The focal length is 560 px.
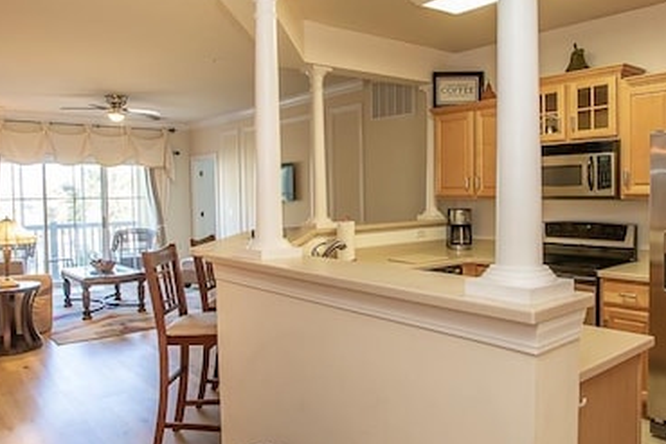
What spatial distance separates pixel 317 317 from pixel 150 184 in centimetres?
796

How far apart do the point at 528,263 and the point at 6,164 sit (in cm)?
848

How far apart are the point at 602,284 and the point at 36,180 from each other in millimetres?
7908

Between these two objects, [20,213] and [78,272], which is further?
[20,213]

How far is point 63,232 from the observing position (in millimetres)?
8709

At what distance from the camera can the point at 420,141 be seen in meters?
5.16

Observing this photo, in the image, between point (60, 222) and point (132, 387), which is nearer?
point (132, 387)

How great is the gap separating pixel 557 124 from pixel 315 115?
1728 mm

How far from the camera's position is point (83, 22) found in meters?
4.00

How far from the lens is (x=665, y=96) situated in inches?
131

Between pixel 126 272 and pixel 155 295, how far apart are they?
433 centimetres

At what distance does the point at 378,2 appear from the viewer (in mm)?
3559

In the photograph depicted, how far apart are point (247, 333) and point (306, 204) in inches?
185

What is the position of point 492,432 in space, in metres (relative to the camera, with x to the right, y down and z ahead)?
(0.41, 0.54, 1.41)

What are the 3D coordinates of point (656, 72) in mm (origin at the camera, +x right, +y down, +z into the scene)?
(2090, -965, 3489)

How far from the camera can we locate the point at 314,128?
4092 millimetres

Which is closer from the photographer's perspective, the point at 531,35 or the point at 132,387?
the point at 531,35

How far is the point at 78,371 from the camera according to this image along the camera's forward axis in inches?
181

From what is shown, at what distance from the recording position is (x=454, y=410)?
4.96ft

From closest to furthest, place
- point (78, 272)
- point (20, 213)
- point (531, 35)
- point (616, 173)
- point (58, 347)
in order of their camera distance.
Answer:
point (531, 35)
point (616, 173)
point (58, 347)
point (78, 272)
point (20, 213)

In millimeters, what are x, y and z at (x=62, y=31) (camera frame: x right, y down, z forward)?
(-1987, -1409, 4220)

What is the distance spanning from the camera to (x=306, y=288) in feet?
6.74

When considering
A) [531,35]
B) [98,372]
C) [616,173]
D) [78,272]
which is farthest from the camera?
[78,272]
